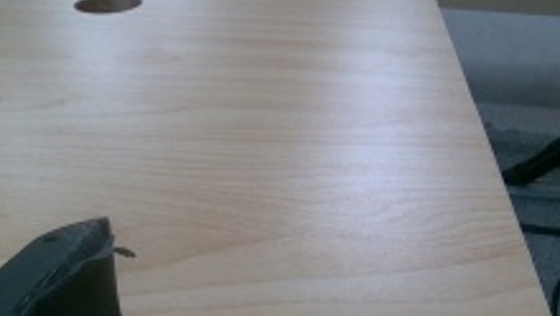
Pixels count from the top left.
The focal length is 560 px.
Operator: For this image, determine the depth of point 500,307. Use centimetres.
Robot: Approx. 17.2 centimetres
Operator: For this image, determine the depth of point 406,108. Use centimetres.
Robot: Approx. 29.2 centimetres
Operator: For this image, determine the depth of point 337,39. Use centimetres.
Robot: Approx. 37.6 centimetres
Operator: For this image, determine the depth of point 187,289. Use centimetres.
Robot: Approx. 18.0 centimetres
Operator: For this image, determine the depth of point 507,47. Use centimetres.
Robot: Approx. 213.8 centimetres
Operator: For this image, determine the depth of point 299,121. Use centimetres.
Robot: Approx. 27.8 centimetres
